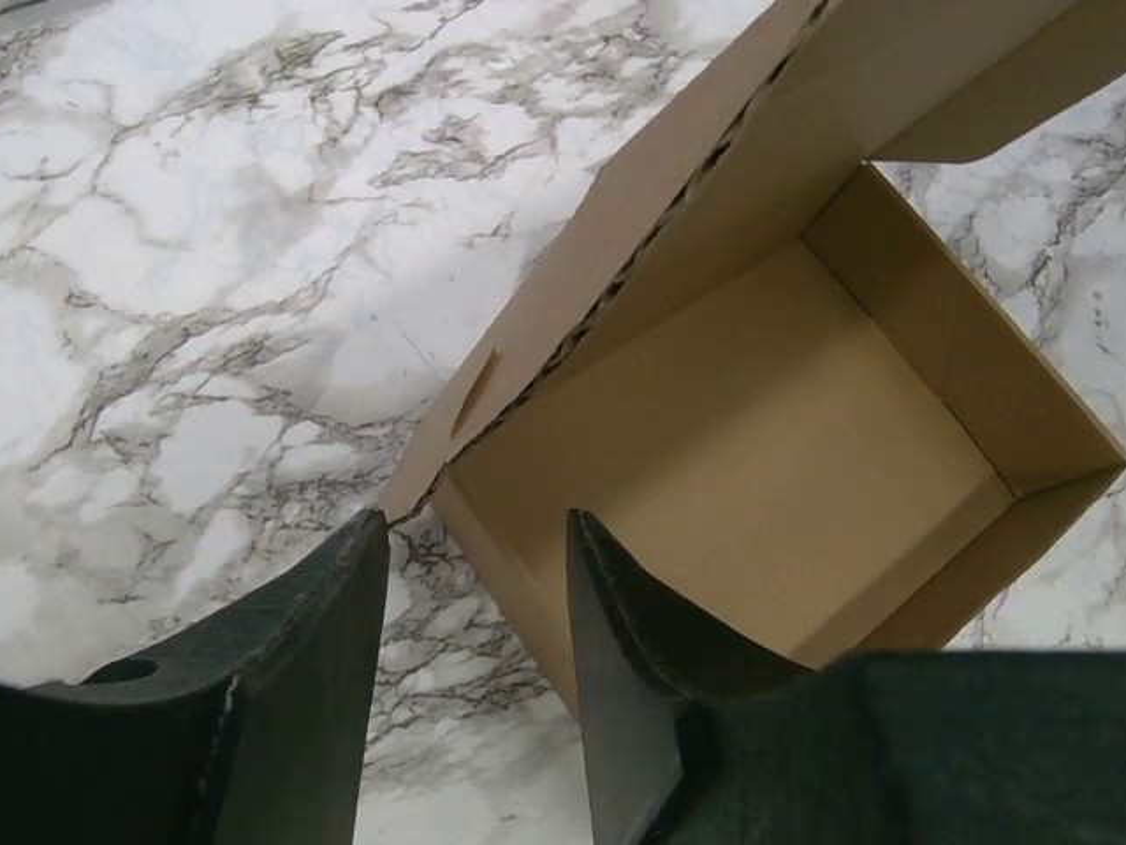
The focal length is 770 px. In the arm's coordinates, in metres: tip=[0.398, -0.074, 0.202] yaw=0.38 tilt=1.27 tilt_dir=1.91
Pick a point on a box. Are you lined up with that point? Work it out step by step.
Box: at (750, 379)
Going straight down, the gripper lands at: (430, 647)
Error right in the picture ≈ 0.155 m
Error up in the picture ≈ 0.133 m
Picture right, in the arm's axes = (cos(yaw), sin(yaw)) = (cos(0.38), sin(0.38)) = (0.929, 0.371)
Picture up, in the arm's axes = (-sin(yaw), cos(yaw)) = (-0.371, 0.929)
Move = error right * picture right + error up * picture up = 0.155 * (0.929, 0.371) + 0.133 * (-0.371, 0.929) = (0.095, 0.181) m
Target = tip + move = (0.398, -0.074) + (0.095, 0.181) = (0.493, 0.107) m
Length of the move = sqrt(0.095^2 + 0.181^2) = 0.204 m
Lined up (within 0.02 m)? 0.204 >= 0.02, so no
